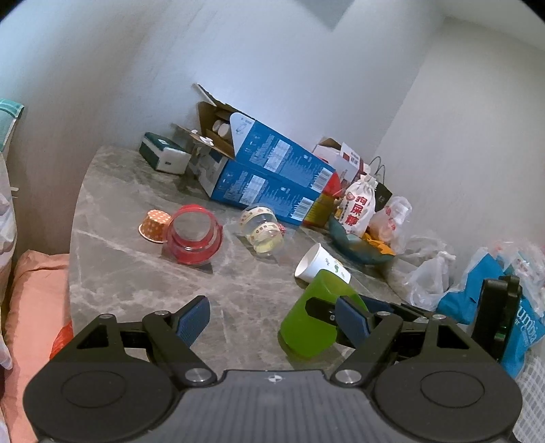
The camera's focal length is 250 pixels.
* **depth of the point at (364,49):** 81 centimetres
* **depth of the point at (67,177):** 54 centimetres
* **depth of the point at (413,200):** 105 centimetres
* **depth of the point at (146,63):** 50 centimetres
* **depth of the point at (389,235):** 73 centimetres
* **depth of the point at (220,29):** 54 centimetres
